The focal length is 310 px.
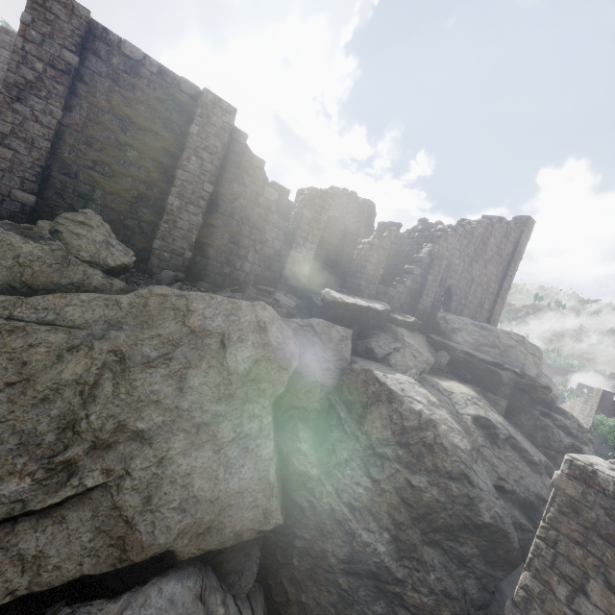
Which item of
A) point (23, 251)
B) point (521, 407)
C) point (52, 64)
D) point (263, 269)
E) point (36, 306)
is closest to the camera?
point (36, 306)

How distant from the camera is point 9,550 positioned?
18.0ft

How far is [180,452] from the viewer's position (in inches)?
277

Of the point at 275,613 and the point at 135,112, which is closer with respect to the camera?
the point at 275,613

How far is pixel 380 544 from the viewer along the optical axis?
736cm

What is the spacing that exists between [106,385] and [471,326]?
1892 centimetres

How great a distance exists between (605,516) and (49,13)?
17.3 m

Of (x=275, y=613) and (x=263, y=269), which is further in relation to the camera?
(x=263, y=269)

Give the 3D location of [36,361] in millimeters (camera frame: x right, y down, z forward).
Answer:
(-5763, 1157, 6551)

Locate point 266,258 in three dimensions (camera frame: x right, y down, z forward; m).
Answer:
(-1.84, -2.24, 13.89)

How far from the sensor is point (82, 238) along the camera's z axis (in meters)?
8.46

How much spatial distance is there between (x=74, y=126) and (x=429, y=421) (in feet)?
45.3

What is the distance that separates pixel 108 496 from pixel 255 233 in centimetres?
1016

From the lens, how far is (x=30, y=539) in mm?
5633

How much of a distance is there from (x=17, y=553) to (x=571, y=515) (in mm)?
9876

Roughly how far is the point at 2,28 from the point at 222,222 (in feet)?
69.6

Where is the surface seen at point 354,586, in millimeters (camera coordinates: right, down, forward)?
(1130, 6766, 7453)

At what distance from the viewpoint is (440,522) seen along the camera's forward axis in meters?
7.38

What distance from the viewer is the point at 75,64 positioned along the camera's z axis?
9133 mm

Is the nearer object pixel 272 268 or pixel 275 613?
pixel 275 613

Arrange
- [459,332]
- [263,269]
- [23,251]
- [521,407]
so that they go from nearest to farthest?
[23,251]
[263,269]
[521,407]
[459,332]

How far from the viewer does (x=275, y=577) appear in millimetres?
8055

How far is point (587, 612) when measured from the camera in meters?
4.98
